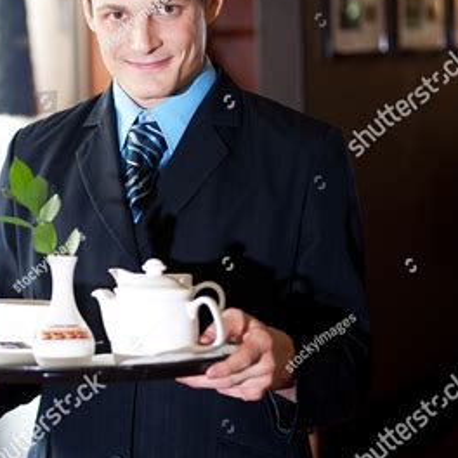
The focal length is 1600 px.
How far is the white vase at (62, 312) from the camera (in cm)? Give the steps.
Edge pixels: (64, 254), (64, 366)
Real size ≈ 12.1 cm
Size in pixels = 366 - 254 = 112 px
Depth = focal length · real size / size in pixels = 1600 · 12.1 / 112 = 172.9 cm
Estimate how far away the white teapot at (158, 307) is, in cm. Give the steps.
Edge pixels: (91, 294), (224, 294)
Real size ≈ 14.2 cm
Size in pixels = 224 - 91 = 133 px
Depth = focal length · real size / size in pixels = 1600 · 14.2 / 133 = 170.8 cm
